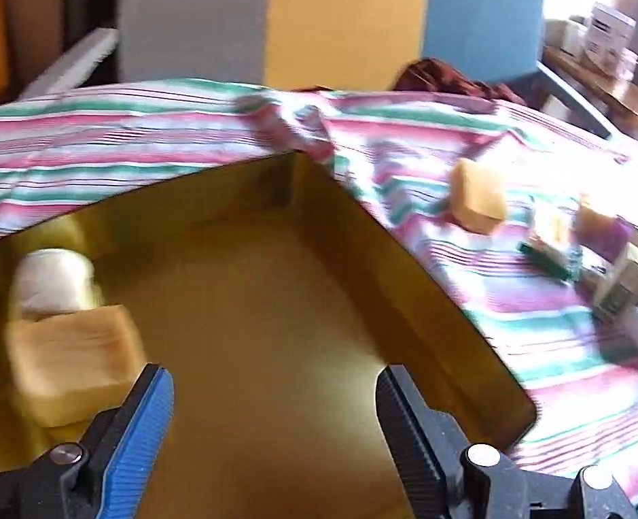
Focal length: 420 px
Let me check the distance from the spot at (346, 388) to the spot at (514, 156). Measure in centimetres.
Just about 42.0 centimetres.

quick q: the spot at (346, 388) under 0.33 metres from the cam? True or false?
True.

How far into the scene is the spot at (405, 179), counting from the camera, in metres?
It's roughly 0.422 metres from the lens.

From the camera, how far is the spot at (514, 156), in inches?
I'd say 20.2 inches.

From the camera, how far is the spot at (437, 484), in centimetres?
The spot at (437, 484) sits about 7.2 centimetres away.

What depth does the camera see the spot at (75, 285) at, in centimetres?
Approximately 24.0 centimetres.

